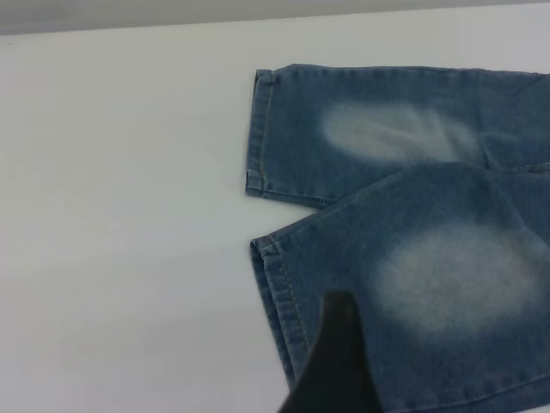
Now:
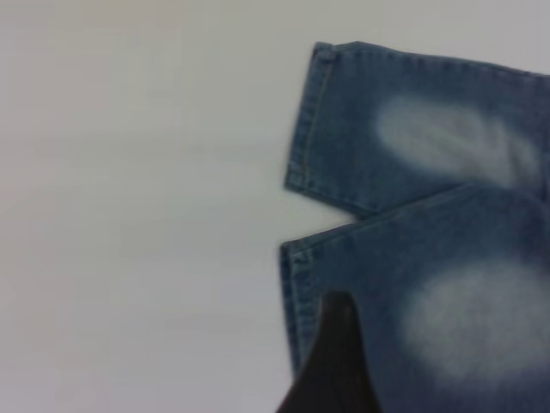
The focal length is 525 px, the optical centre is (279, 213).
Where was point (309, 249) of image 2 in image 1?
[278, 242]
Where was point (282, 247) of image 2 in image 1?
[251, 244]
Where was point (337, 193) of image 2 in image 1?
[296, 190]
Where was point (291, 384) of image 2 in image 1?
[279, 365]
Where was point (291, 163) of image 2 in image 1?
[249, 170]
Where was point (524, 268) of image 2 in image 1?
[479, 227]
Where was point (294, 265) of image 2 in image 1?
[265, 258]
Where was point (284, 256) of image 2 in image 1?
[255, 252]
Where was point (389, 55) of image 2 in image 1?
[324, 71]
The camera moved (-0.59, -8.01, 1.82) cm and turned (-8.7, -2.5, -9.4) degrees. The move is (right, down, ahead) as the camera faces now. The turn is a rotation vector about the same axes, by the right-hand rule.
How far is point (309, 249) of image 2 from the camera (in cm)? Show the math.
In image 1: (278, 242)
Lens distortion: small
Without the rotation = (278, 242) rotated by (8.7, 2.5, 9.4) degrees = (303, 164)
Disparity in y = 164 - 249 = -85 px
Pixels from centre = 164 - 213 = -49 px
Depth = (focal length * move down - pixels from centre * move ahead) / disparity = (525 * (-8.01) - (-49) * 1.82) / (-85) = (-4205.25 - (-89.18)) / (-85) = -4116.07 / (-85) = 48.4 cm
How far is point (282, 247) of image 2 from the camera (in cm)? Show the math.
In image 1: (251, 244)
Lens distortion: small
Without the rotation = (251, 244) rotated by (8.7, 2.5, 9.4) degrees = (276, 161)
Disparity in y = 161 - 247 = -86 px
Pixels from centre = 161 - 213 = -52 px
Depth = (focal length * move down - pixels from centre * move ahead) / disparity = (525 * (-8.01) - (-52) * 1.82) / (-86) = (-4205.25 - (-94.64)) / (-86) = -4110.61 / (-86) = 47.8 cm
